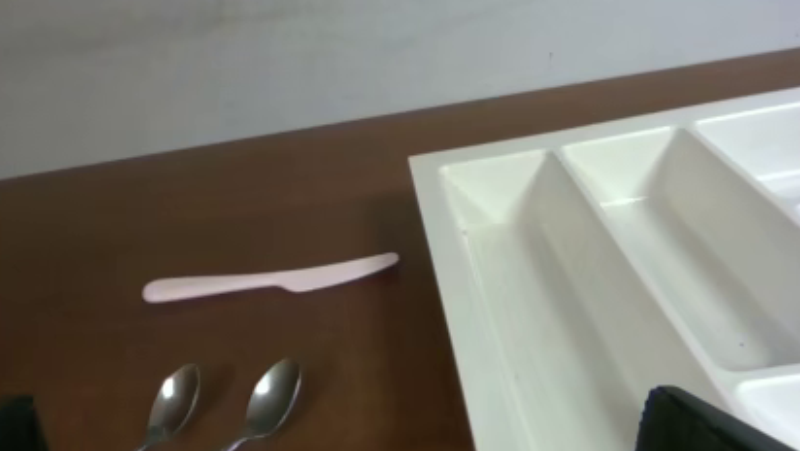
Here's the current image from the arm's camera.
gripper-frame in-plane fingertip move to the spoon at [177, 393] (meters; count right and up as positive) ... [-0.09, -0.17]
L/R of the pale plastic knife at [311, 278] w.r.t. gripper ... left
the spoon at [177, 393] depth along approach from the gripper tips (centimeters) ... 18
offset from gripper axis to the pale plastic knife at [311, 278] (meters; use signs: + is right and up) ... [-0.02, -0.15]
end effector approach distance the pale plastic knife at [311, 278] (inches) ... 11
